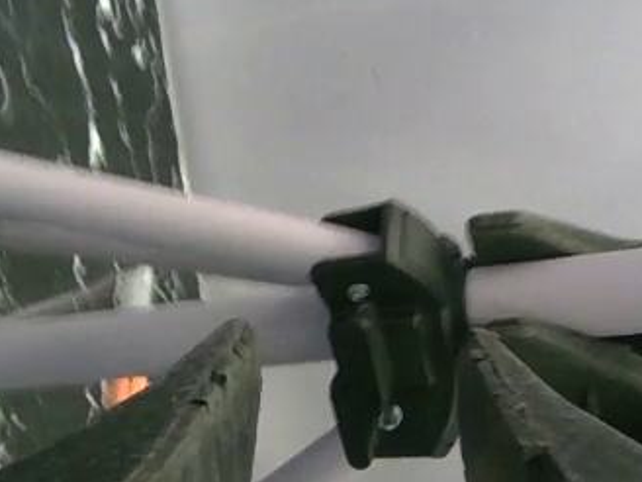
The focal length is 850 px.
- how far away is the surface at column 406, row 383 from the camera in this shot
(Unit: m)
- 0.183 meters.
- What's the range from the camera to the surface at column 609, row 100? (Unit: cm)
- It's roughly 60.9 centimeters from the lens.
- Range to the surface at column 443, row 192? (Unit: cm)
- Estimated at 66.1 centimeters.
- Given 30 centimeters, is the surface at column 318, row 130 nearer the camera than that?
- No.
